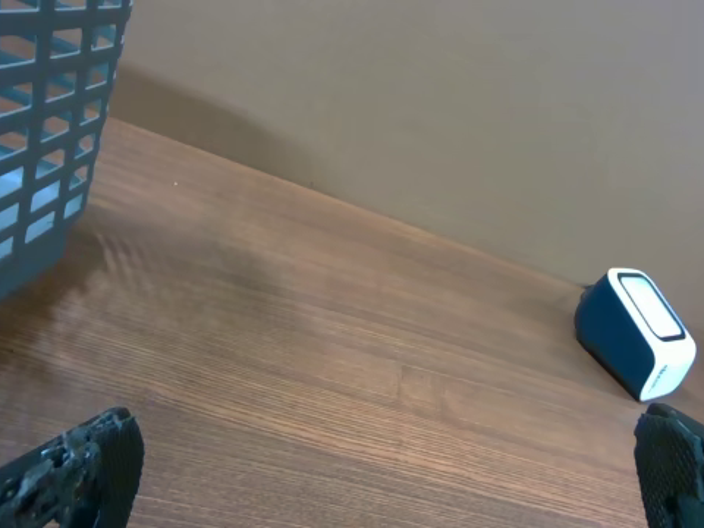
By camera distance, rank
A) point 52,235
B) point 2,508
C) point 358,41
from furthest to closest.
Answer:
point 358,41 → point 52,235 → point 2,508

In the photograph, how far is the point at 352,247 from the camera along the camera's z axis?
1.739 feet

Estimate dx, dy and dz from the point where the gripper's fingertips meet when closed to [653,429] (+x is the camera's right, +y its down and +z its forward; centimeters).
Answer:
(4.8, -0.4, -1.3)

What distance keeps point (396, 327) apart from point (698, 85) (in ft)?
1.48

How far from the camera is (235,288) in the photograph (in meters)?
0.40

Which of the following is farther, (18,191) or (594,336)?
(594,336)

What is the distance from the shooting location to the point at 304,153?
61.0cm

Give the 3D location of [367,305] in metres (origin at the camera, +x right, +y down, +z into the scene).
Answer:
(0.015, 0.039, 0.444)

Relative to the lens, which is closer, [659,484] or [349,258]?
[659,484]

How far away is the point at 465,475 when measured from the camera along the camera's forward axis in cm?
31.3

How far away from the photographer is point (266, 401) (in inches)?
12.33

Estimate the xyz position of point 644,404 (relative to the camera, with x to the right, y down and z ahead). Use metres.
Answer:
(0.297, 0.142, 0.458)

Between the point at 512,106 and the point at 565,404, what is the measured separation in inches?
13.49

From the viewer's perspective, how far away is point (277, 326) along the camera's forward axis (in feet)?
1.24

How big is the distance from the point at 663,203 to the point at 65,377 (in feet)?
2.18

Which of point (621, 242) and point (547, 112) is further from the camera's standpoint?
point (621, 242)

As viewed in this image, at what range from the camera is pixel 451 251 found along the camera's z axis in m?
0.61

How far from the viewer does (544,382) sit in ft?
1.42

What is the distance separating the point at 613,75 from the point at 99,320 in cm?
56.4

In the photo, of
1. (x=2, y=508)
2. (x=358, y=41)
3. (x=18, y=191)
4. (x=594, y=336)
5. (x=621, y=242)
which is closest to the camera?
(x=2, y=508)

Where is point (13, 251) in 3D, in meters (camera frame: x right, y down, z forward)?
(-0.196, -0.007, 0.291)

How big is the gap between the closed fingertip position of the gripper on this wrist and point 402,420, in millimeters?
256

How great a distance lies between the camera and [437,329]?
0.45m

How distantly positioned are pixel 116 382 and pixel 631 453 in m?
0.28

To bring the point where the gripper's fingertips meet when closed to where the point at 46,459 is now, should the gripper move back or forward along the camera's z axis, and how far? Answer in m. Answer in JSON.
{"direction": "back", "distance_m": 0.020}

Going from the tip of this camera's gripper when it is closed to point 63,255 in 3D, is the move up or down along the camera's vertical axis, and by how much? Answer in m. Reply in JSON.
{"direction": "up", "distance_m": 0.040}

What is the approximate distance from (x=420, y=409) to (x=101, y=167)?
0.39 metres
